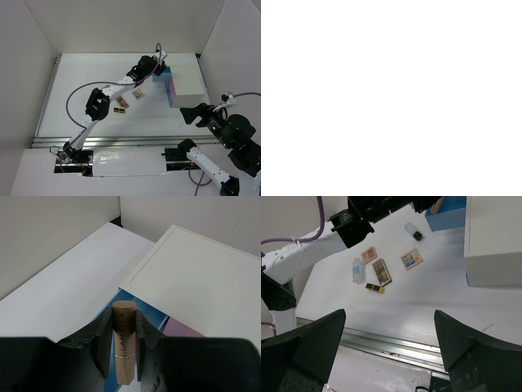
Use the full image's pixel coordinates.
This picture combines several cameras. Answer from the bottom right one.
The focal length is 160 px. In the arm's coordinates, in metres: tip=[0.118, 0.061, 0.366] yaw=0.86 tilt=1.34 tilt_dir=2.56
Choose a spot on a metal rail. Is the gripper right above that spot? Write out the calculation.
Metal rail: at (395, 340)
Spot straight below the gripper: (453, 348)
Gap right in the picture ≈ -0.180 m
Gap up in the picture ≈ 0.033 m
Picture right, in the arm's axes = (cos(yaw), sin(yaw)) = (cos(0.86), sin(0.86)) = (0.652, 0.758)
Picture up, in the arm's axes = (-sin(yaw), cos(yaw)) = (-0.758, 0.652)
Move = gap right × picture right + gap up × picture up = -0.180 × (0.652, 0.758) + 0.033 × (-0.758, 0.652) = (-0.142, -0.115) m
Goal = tip + move = (0.118, 0.061) + (-0.142, -0.115) = (-0.024, -0.054) m
Distance to move = √((-0.142)² + (-0.115)²) = 0.183 m
Lined up (within 0.02 m)? 0.183 ≥ 0.02, so no
